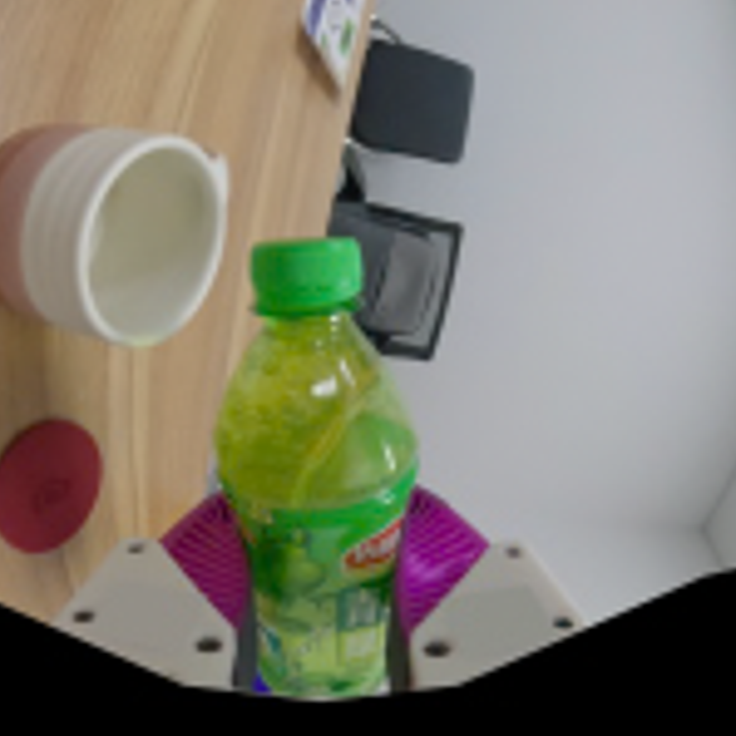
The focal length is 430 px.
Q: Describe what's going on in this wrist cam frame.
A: A gripper with purple ribbed fingers is holding a green-capped plastic bottle with yellow-green liquid in it. To the left is a wooden table with a white and pink cup and a dark red round item on it. Black chairs and a plain pale wall or floor area are in the background, and the view looks rotated sideways.
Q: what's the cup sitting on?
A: The cup is on the wooden table.
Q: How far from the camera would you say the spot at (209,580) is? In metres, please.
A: 0.087
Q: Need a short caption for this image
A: Robot gripper holding a bottled green drink beside a wooden table.
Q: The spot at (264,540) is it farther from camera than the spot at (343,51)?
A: No
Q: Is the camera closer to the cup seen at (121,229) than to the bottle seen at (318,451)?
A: No
